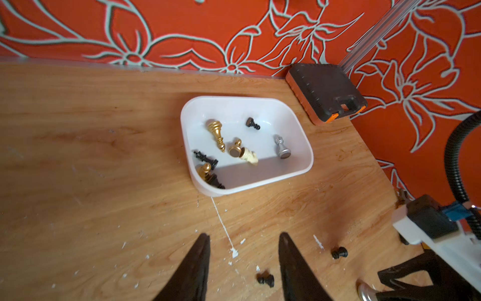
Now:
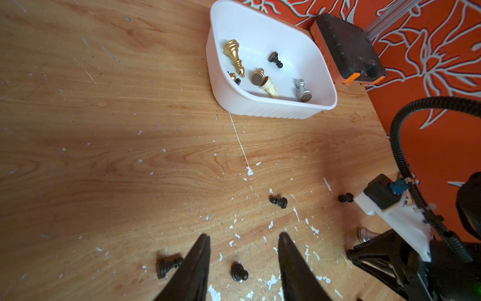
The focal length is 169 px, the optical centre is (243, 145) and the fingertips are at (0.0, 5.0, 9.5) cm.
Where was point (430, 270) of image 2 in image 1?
out of view
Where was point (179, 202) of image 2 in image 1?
out of view
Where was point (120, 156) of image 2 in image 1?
[106, 276]
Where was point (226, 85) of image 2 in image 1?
[200, 183]
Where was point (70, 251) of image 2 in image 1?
out of view
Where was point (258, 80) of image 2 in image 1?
[236, 153]
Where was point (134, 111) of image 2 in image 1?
[118, 224]
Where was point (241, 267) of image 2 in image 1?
out of view
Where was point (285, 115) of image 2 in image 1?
[265, 182]
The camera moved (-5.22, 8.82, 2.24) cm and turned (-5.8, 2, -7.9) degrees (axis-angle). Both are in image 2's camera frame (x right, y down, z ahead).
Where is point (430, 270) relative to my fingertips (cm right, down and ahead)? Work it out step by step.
Same point in image 1: out of view, so can't triangulate
Depth ≈ 19.4 cm
Right of the camera ≈ 21.5 cm
Down from the camera ≈ 13.5 cm
Offset = (right, down, depth) - fingertips = (21.5, 13.5, 19.4) - (0.0, 5.0, 9.5) = (21.5, 8.5, 9.9) cm
Is that point where the fingertips would close? no
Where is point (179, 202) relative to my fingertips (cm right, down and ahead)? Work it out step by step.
Same point in image 1: out of view, so can't triangulate
Depth ≈ 19.3 cm
Right of the camera ≈ -7.3 cm
Down from the camera ≈ 6.1 cm
Offset = (right, down, depth) - fingertips = (-7.3, 6.1, 19.3) - (0.0, 5.0, 9.5) = (-7.3, 1.1, 9.8) cm
Is that point where the fingertips would close? no
